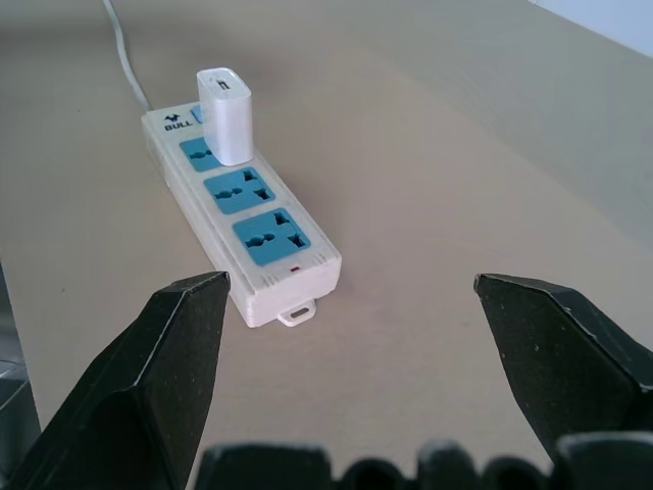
Query: Give the depth of the surface at (151, 141) relative to the camera. [cm]
Result: 28.4 centimeters
Query: For this image, determine the depth of the surface at (451, 411). [cm]
Result: 21.7 centimeters
Query: From the camera, how far is the surface at (565, 230), in cm?
Result: 32.5 centimeters
